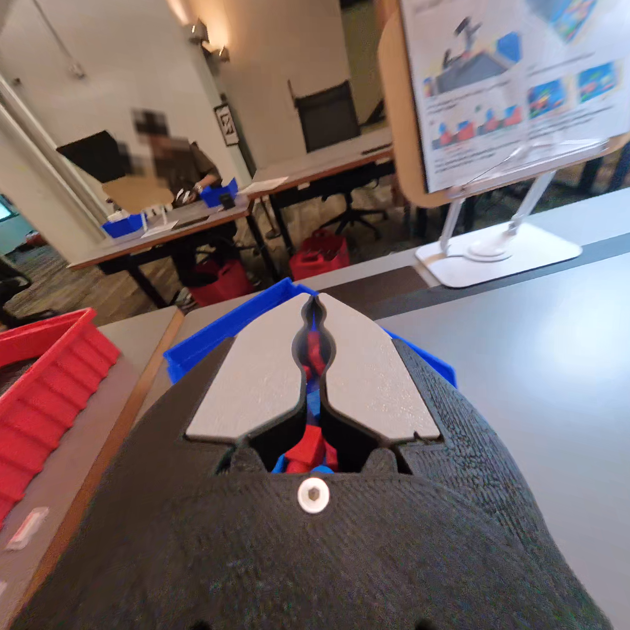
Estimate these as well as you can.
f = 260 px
The distance between the lens and the spot at pixel 453,305 is 0.425 meters.
The camera sees the spot at pixel 478,375 at a depth of 0.325 meters.
From the look of it, the spot at pixel 564,521 is 0.213 meters from the camera.
